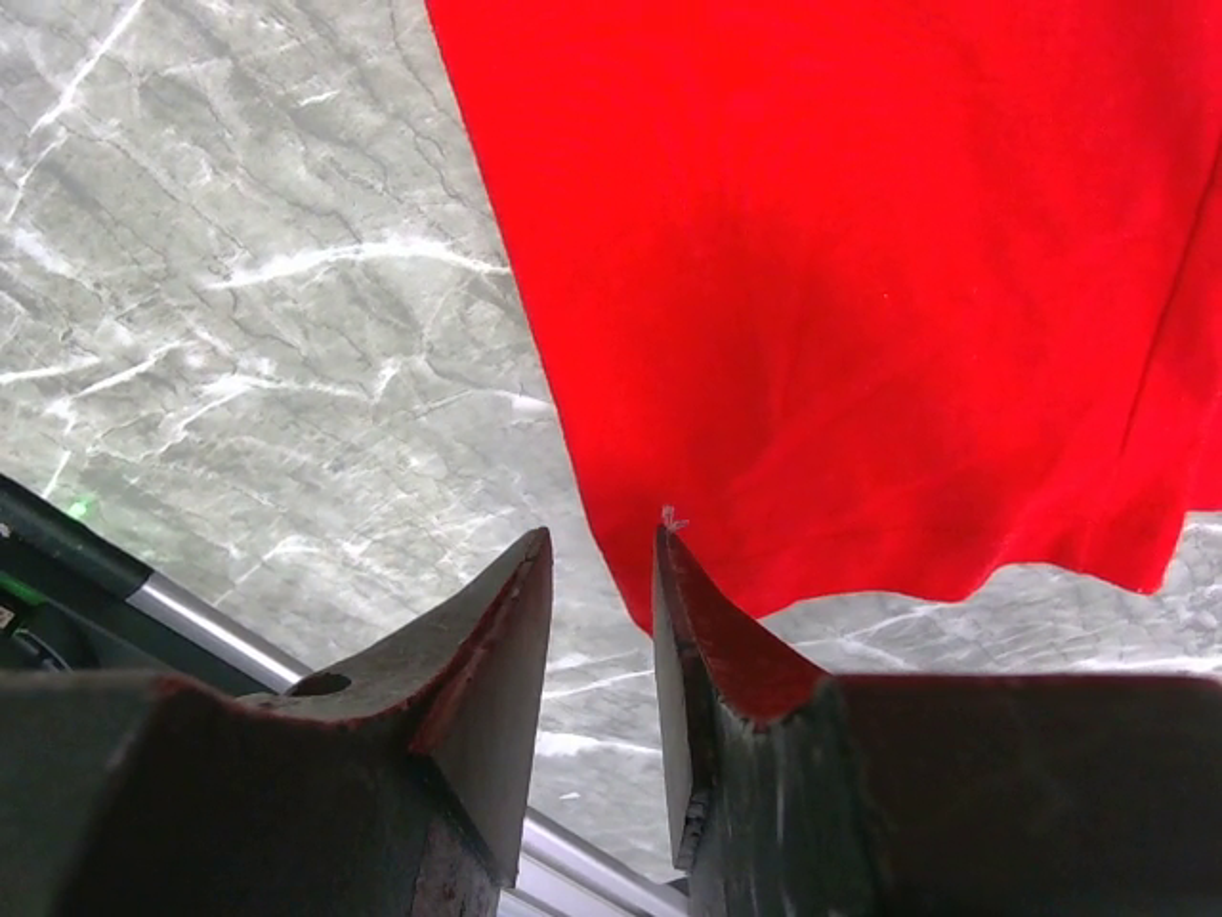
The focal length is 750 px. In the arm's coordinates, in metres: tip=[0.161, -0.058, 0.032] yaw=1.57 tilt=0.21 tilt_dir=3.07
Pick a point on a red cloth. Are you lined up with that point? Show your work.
Red cloth: pixel (867, 266)
Where the gripper would land: (601, 474)
Gap right in the image ~ 0.051 m
Gap up in the image ~ 0.048 m
Image right, in the arm's axes = (cos(yaw), sin(yaw)) = (cos(1.57), sin(1.57)) = (0.001, 1.000)
Image up, in the arm's axes = (-sin(yaw), cos(yaw)) = (-1.000, 0.001)
Move = gap right * image right + gap up * image up = 0.051 * (0.001, 1.000) + 0.048 * (-1.000, 0.001) = (-0.048, 0.051) m
New position = tip + move = (0.161, -0.058) + (-0.048, 0.051) = (0.113, -0.007) m
Distance to move = sqrt((-0.048)**2 + 0.051**2) = 0.070 m
Lined up (within 0.02 m)? 0.070 >= 0.02, so no
